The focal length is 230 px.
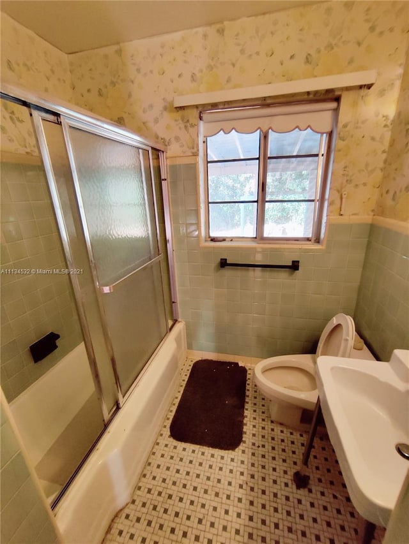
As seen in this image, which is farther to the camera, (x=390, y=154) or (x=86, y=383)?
(x=86, y=383)

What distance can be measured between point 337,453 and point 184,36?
2.15m

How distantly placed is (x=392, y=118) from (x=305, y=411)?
70.0 inches

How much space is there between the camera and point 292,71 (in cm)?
130

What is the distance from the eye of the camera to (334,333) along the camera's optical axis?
1419 millimetres

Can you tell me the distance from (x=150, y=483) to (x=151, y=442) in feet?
0.60

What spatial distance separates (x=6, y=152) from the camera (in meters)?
1.25

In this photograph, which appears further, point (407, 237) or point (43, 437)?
point (43, 437)

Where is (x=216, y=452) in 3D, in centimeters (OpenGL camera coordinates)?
(7, -107, -135)

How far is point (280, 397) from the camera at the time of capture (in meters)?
1.33

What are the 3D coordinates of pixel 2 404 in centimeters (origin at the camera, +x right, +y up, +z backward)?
(-51, -34, -58)

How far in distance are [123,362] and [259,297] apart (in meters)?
1.05

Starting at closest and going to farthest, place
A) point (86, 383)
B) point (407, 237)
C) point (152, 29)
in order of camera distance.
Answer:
point (407, 237) < point (152, 29) < point (86, 383)

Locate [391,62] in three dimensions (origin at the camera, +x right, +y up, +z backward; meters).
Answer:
(0.97, 1.10, -1.19)

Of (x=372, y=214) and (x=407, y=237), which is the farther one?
(x=372, y=214)

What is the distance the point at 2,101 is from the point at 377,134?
213 cm

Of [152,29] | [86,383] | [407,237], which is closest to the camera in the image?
[407,237]

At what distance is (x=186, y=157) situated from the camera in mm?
1591

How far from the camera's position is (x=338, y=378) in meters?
0.94

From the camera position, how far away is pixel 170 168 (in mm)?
1634

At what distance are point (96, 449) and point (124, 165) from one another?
1.43m

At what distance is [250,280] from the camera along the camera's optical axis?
174 cm

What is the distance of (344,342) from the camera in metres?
1.20
